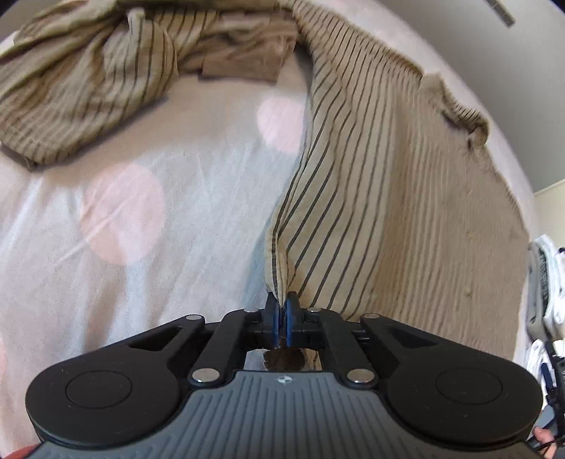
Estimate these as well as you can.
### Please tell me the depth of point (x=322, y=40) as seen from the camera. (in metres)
approx. 0.321 m

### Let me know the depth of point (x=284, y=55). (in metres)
approx. 0.241 m

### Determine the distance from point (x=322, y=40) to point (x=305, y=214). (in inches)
approx. 12.1 in

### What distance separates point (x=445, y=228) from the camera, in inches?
approx. 12.3 in

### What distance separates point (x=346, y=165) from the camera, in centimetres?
approx. 25.1 cm

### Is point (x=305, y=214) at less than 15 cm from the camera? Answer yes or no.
no

